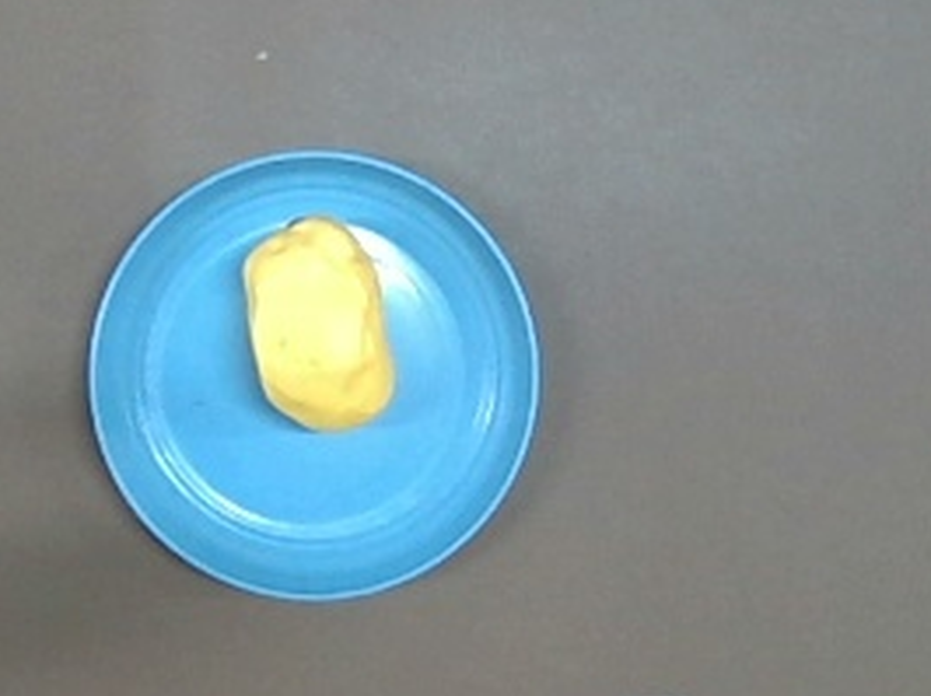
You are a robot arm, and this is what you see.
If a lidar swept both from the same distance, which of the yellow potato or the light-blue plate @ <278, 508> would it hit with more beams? The light-blue plate.
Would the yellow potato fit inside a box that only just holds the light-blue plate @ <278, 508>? Yes.
